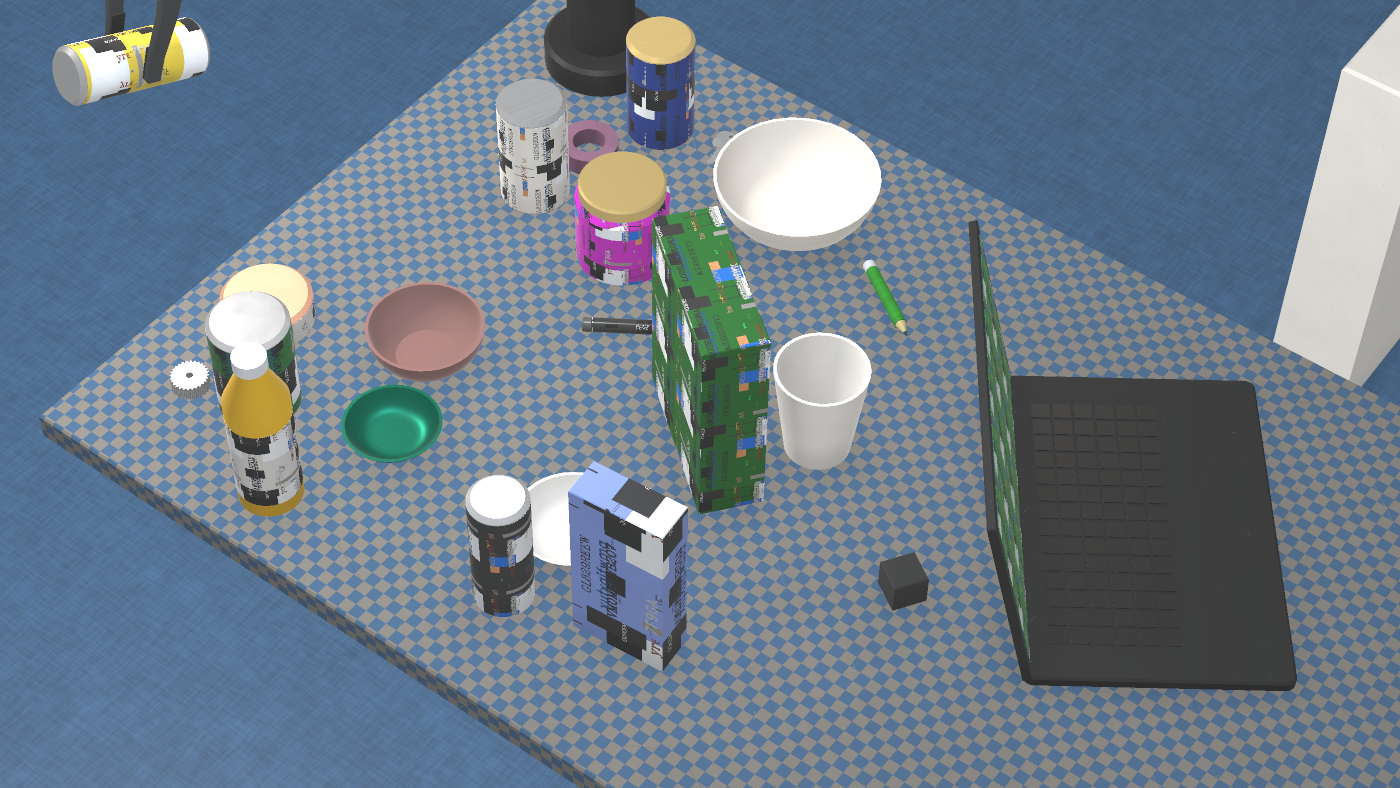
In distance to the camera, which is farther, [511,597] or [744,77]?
[744,77]

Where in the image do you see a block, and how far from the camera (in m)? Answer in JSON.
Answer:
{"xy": [903, 581], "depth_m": 2.340}

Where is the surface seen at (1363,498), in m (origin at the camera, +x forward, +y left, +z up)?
(2.445, -0.582, -0.092)

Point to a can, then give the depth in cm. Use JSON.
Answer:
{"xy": [125, 62], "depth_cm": 243.0}

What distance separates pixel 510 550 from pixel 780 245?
467 millimetres

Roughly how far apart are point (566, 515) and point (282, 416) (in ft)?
0.862

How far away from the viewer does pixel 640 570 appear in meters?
2.227

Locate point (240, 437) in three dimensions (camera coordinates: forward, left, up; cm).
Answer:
(233.9, 38.6, -3.7)

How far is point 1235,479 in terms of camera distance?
2441 mm

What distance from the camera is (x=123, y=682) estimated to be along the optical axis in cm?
344.0

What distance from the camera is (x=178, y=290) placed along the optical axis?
386.9cm

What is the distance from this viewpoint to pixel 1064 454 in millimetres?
2456

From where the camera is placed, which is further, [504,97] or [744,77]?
[744,77]

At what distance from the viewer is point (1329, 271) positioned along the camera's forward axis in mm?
3585

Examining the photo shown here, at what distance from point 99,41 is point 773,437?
685 mm

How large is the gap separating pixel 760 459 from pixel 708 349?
0.157 m

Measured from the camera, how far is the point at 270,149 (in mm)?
4053

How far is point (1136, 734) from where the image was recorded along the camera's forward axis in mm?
2280

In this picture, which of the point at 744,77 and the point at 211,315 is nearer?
the point at 211,315
